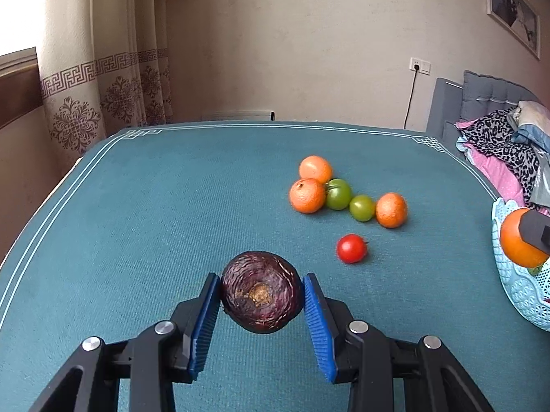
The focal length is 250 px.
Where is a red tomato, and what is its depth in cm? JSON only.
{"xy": [351, 248], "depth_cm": 21.4}
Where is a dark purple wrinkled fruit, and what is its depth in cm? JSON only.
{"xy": [261, 292], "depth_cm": 11.2}
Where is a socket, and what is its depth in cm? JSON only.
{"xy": [423, 65], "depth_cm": 116.9}
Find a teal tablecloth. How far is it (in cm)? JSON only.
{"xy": [164, 211], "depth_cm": 26.7}
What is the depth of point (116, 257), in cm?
21.4
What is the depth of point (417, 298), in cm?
19.1
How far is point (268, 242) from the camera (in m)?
0.241
